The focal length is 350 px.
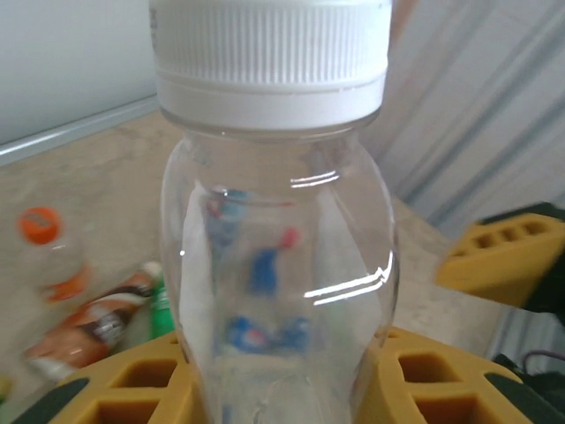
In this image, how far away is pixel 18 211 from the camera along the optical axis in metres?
0.46

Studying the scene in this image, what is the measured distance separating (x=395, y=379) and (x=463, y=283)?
145 mm

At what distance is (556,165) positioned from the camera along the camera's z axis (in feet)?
1.83

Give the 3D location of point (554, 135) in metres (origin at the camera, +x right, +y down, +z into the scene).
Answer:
(0.439, -0.118, 0.542)

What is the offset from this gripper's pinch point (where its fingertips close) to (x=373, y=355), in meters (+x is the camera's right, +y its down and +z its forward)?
(0.018, -0.005, -0.025)

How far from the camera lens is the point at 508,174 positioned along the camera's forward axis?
2.002 ft

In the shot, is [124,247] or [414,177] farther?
[414,177]

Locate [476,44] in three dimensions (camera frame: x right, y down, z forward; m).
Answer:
(0.320, -0.267, 0.551)

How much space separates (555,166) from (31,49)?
84.2 centimetres

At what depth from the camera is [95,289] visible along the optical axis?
1.412 ft

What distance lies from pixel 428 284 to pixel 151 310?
0.45 meters

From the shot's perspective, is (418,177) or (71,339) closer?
(71,339)

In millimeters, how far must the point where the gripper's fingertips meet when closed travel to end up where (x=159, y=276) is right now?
371

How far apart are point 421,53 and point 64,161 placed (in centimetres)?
62.5

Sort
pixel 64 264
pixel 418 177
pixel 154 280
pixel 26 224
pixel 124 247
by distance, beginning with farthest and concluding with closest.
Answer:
pixel 418 177
pixel 124 247
pixel 154 280
pixel 64 264
pixel 26 224

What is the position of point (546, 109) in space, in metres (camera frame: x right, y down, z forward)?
(0.419, -0.156, 0.534)

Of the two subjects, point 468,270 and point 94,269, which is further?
point 94,269

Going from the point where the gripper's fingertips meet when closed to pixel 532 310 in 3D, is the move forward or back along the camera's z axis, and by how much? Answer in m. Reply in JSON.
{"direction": "forward", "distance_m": 0.105}

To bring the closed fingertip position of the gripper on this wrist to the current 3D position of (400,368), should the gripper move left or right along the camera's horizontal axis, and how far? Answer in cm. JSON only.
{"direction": "right", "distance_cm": 2.2}

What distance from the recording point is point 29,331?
0.38m

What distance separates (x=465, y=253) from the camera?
7.03 inches

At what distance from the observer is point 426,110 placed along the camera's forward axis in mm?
649

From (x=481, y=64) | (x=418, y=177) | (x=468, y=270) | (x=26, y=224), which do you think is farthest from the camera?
(x=418, y=177)

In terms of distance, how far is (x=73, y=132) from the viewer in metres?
0.57

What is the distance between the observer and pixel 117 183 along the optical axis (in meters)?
0.53

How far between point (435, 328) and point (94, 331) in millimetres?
483

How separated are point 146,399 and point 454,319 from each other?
2.013 ft
